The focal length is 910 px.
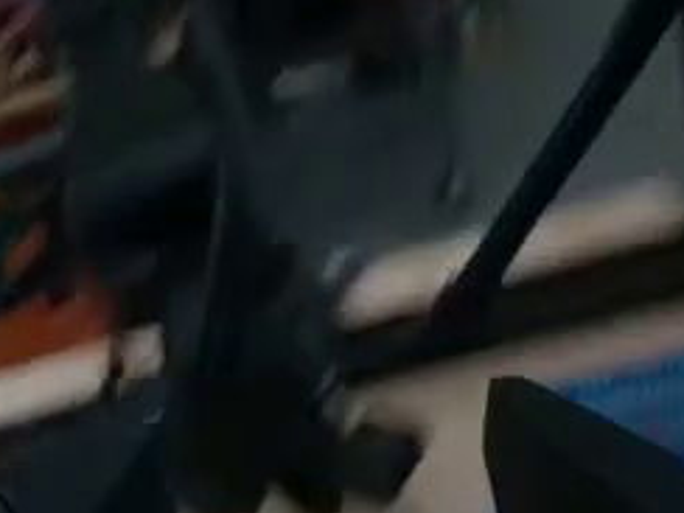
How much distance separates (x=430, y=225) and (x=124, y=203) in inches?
91.00

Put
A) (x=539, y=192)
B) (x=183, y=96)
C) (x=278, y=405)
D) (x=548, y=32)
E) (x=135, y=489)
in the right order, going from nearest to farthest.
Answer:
(x=135, y=489) → (x=278, y=405) → (x=183, y=96) → (x=539, y=192) → (x=548, y=32)

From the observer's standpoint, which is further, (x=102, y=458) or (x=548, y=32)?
(x=548, y=32)

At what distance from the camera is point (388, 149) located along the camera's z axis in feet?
10.877

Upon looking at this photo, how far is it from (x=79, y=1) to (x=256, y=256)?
16.4cm

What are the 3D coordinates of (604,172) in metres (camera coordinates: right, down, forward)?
(0.695, -0.225, 2.508)

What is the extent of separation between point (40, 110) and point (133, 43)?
2335 mm

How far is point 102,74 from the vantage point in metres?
0.437

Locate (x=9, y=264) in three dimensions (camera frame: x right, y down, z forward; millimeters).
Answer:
(-826, 21, 2187)

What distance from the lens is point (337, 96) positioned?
3183mm

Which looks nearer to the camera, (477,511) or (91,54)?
(91,54)

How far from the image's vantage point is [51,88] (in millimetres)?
2580

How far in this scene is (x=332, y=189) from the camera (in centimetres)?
317.9

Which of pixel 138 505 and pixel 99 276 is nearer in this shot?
pixel 138 505

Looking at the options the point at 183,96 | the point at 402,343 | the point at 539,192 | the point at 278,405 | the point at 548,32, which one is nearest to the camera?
the point at 278,405

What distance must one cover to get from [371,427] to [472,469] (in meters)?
0.116

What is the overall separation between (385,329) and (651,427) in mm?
225

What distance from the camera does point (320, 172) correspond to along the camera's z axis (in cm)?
332.7

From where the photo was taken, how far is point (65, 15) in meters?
0.452

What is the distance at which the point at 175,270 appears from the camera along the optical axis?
41.9cm

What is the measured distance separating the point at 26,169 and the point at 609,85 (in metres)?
3.471

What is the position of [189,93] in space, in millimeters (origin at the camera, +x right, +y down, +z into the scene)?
(-73, -77, 428)

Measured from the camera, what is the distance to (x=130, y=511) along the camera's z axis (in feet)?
0.248
